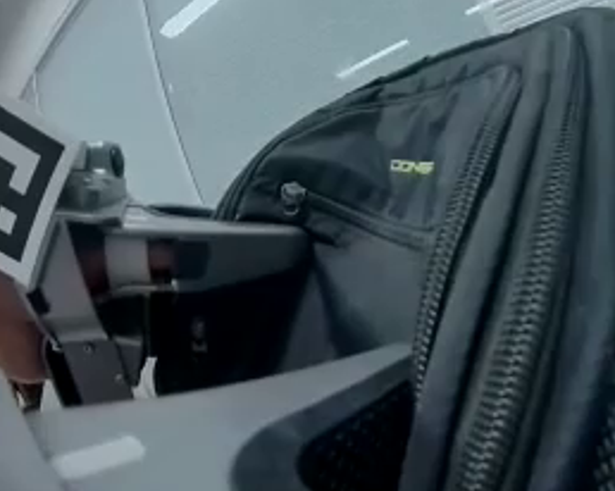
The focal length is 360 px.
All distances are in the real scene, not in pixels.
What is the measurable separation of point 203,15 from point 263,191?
1181 millimetres

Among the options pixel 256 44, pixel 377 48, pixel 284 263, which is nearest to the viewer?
pixel 284 263

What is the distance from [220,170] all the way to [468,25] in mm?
875

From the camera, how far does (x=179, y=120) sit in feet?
4.216

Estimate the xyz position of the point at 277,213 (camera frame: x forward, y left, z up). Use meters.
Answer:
(0.223, 0.017, 0.018)

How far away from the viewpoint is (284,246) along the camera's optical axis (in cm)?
20.8

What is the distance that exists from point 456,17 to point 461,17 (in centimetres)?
1.2

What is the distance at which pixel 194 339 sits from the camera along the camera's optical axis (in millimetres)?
216

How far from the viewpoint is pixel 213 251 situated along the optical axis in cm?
19.1

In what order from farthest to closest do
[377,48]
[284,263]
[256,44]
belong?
[256,44]
[377,48]
[284,263]

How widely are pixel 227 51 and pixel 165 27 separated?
1.111ft

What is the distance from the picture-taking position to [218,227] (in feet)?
0.650

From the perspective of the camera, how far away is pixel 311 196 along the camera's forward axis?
208 mm

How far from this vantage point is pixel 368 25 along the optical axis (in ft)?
2.737

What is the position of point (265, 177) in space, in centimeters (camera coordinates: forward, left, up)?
(22.6, 2.5, 3.9)

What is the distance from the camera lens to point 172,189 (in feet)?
4.562

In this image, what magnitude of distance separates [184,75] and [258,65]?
327mm

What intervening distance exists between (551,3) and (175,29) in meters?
1.211

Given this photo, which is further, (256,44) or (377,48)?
(256,44)

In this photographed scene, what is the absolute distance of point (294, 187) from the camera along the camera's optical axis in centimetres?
21.5

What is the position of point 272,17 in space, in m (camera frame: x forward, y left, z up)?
(0.982, 0.148, 0.634)

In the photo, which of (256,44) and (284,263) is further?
(256,44)
